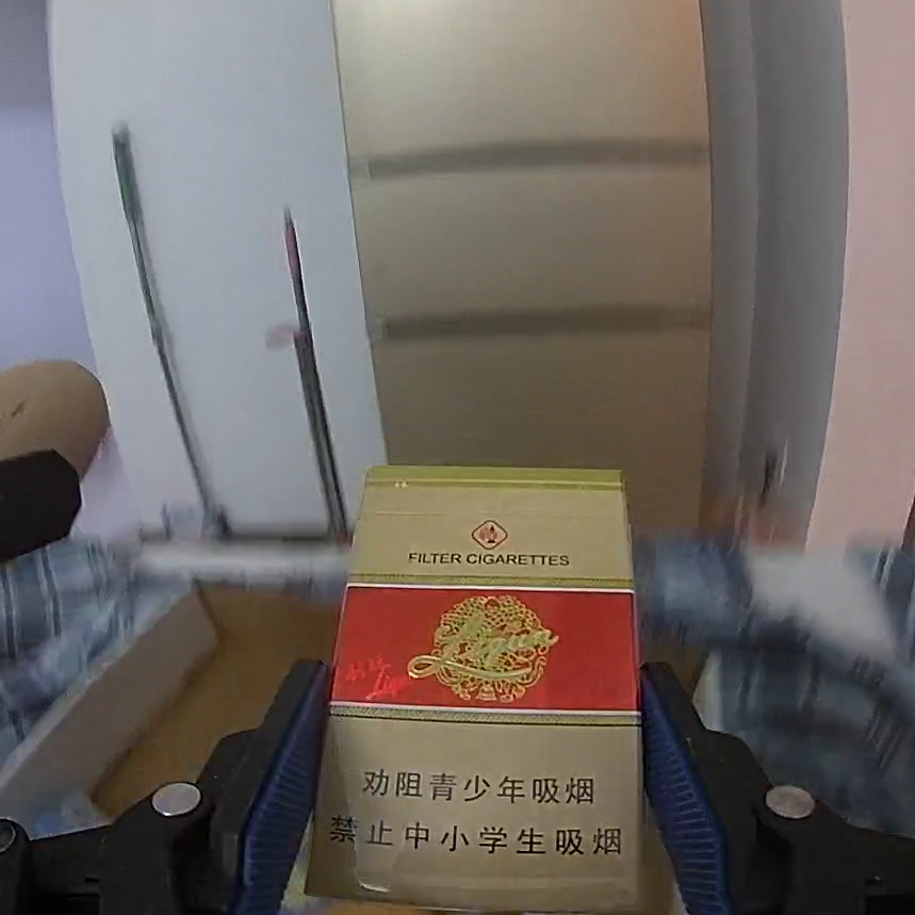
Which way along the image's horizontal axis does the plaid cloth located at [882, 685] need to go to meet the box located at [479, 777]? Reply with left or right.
left
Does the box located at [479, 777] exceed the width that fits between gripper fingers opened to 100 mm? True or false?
false
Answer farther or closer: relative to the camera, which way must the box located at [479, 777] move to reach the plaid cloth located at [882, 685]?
farther
